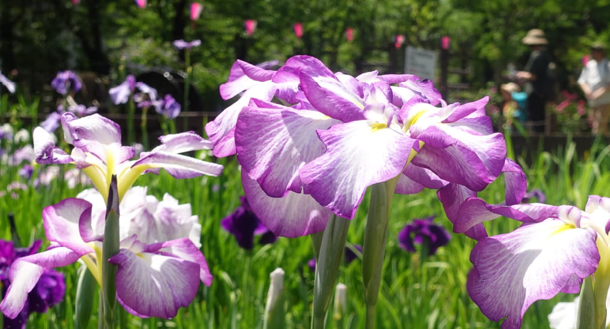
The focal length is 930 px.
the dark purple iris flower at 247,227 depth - 1.96 meters
